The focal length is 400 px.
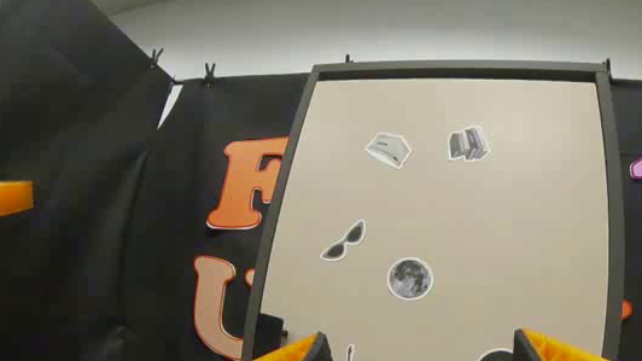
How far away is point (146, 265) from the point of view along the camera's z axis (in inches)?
34.31

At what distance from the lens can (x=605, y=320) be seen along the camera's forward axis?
289 millimetres

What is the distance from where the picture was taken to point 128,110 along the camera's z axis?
3.448 feet

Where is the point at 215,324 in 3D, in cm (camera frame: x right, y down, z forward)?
(-24.7, 35.1, 77.8)

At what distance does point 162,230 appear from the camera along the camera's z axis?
90.5 cm

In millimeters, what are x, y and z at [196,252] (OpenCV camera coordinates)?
(-303, 192, 875)

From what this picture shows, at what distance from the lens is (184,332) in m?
0.81

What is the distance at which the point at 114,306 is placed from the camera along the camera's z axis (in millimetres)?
832

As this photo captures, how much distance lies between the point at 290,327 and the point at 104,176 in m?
0.81

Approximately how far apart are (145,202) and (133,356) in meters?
0.44

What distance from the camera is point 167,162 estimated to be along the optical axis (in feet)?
3.19

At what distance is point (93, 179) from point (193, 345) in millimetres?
555

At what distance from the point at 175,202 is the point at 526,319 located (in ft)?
2.75

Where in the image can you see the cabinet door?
(441, 284)

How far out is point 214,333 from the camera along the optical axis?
2.528 feet
